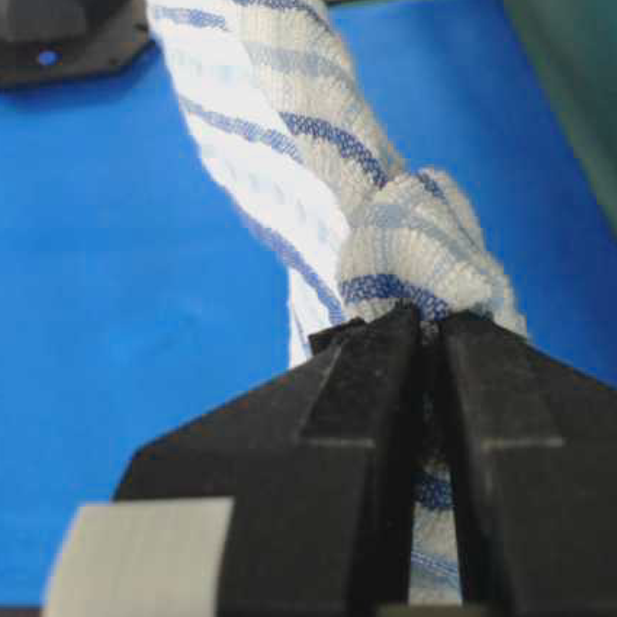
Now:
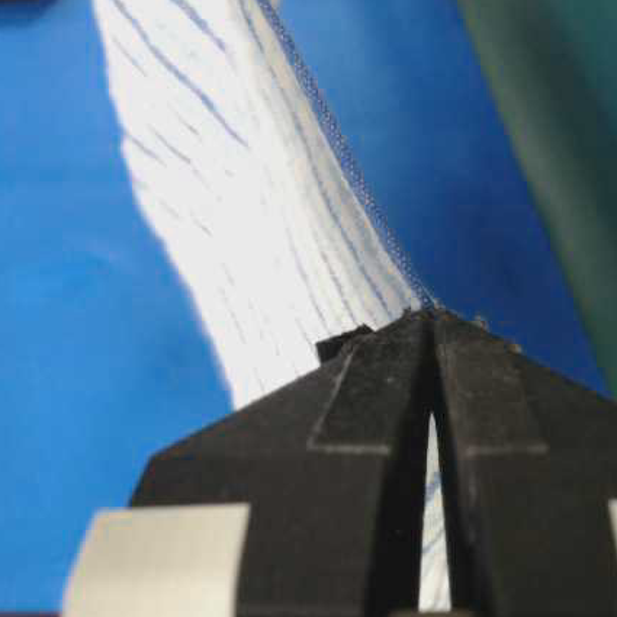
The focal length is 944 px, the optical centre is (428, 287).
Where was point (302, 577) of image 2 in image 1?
on the gripper
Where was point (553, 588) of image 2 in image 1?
on the gripper
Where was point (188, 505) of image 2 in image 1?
on the gripper
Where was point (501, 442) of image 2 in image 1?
on the gripper
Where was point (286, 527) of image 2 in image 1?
on the gripper
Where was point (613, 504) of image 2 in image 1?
on the gripper
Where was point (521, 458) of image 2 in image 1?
on the gripper
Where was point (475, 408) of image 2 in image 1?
on the gripper
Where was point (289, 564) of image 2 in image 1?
on the gripper
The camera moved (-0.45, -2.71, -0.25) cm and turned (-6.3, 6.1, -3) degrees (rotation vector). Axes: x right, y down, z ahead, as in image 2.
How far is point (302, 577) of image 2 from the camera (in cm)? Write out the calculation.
Match in image 1: it moves with the camera, so can't triangulate
Depth ≈ 7.6 cm
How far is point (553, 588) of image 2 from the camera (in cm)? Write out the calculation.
Match in image 1: it moves with the camera, so can't triangulate
Depth ≈ 7.6 cm
